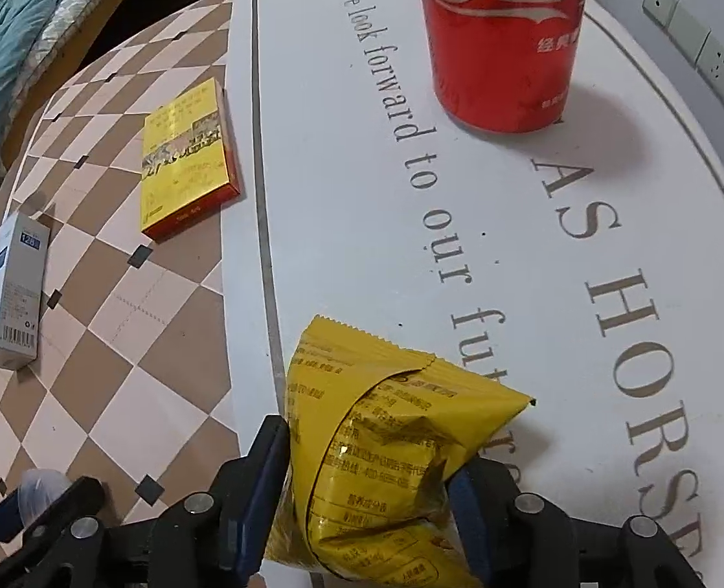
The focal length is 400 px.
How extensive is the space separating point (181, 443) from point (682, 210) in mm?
245

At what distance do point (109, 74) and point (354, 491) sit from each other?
1.399 ft

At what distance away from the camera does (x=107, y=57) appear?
0.319 meters

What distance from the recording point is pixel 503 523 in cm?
6.8

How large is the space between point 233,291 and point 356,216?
6.2 centimetres

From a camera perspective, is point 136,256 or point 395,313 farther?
point 136,256

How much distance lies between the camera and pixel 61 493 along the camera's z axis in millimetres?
133

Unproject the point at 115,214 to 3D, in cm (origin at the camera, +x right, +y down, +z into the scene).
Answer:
(-15.1, -5.2, 20.9)

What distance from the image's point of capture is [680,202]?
0.136 m

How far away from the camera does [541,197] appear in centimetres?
15.2

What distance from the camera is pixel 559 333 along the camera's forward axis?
132 millimetres

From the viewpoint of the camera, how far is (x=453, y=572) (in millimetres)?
86

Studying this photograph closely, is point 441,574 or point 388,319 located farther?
point 388,319

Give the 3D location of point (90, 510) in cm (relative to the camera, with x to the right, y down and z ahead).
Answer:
(-12.9, 9.9, 13.6)

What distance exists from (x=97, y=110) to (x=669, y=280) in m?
0.420

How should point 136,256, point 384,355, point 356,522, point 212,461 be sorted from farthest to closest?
point 136,256, point 212,461, point 384,355, point 356,522

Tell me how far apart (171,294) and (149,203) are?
0.053 meters

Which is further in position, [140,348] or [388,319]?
[140,348]

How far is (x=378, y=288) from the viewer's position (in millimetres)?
154

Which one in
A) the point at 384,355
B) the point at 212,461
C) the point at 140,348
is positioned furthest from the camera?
the point at 140,348

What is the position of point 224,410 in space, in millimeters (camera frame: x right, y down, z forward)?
(-56, 47, 151)

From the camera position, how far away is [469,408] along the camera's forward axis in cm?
9.1

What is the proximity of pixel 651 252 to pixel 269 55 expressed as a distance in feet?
0.811
